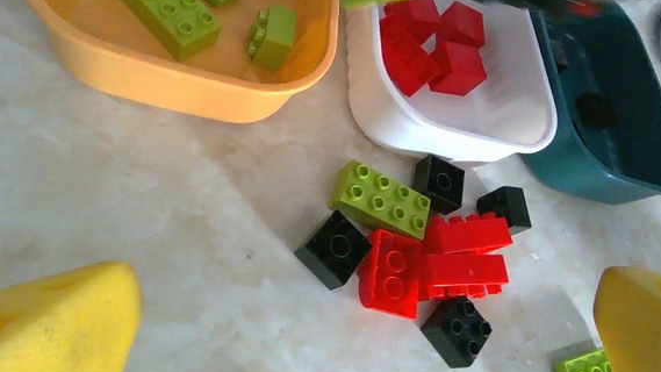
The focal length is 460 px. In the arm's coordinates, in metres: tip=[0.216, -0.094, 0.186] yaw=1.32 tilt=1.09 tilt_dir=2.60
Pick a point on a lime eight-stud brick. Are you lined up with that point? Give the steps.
Lime eight-stud brick: at (373, 199)
Going straight down, the gripper lands at: (193, 356)
Error right in the picture ≈ 0.089 m
Error up in the picture ≈ 0.093 m
Picture right, in the arm's axes = (cos(yaw), sin(yaw)) = (cos(1.32), sin(1.32)) = (0.248, 0.969)
Picture up, in the arm's axes = (-sin(yaw), cos(yaw)) = (-0.969, 0.248)
Move = error right × picture right + error up × picture up = 0.089 × (0.248, 0.969) + 0.093 × (-0.969, 0.248) = (-0.068, 0.109) m
Goal = tip + move = (0.216, -0.094) + (-0.068, 0.109) = (0.148, 0.015) m
Distance to move = √((-0.068)² + 0.109²) = 0.128 m
Lined up (within 0.02 m)? 0.128 ≥ 0.02, so no
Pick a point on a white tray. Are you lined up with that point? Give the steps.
White tray: at (507, 117)
Going straight down, the gripper lands at: (193, 356)
Error right in the picture ≈ 0.217 m
Error up in the picture ≈ 0.191 m
Picture right, in the arm's axes = (cos(yaw), sin(yaw)) = (cos(1.32), sin(1.32)) = (0.248, 0.969)
Picture up, in the arm's axes = (-sin(yaw), cos(yaw)) = (-0.969, 0.248)
Move = error right × picture right + error up × picture up = 0.217 × (0.248, 0.969) + 0.191 × (-0.969, 0.248) = (-0.131, 0.258) m
Goal = tip + move = (0.216, -0.094) + (-0.131, 0.258) = (0.085, 0.164) m
Distance to move = √((-0.131)² + 0.258²) = 0.289 m
Lined up (within 0.02 m)? 0.289 ≥ 0.02, so no
